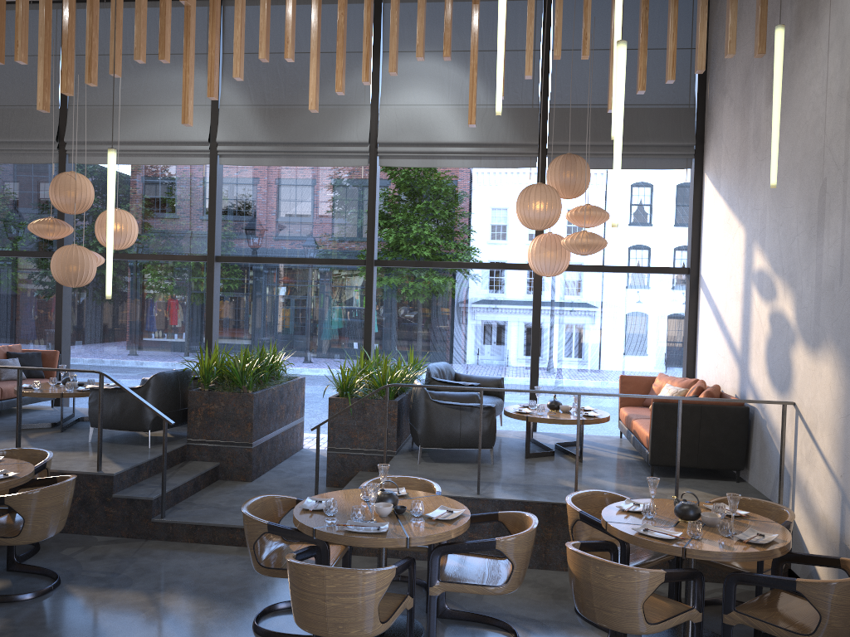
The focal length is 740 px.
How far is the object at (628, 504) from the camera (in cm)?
479.2
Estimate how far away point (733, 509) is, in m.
4.301
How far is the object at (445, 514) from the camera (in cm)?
447.9
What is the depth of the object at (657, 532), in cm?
424.3
